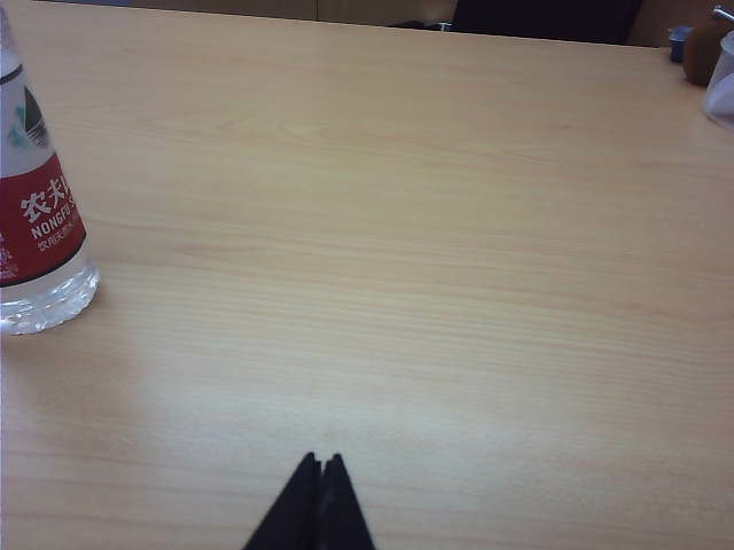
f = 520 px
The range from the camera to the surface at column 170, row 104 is 520 millimetres.
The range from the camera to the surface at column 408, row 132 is 490 millimetres.
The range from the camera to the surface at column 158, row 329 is 278 millimetres.
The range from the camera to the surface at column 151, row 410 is 238 millimetres.
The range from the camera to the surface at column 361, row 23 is 1347 millimetres.
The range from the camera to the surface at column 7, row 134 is 220 millimetres.
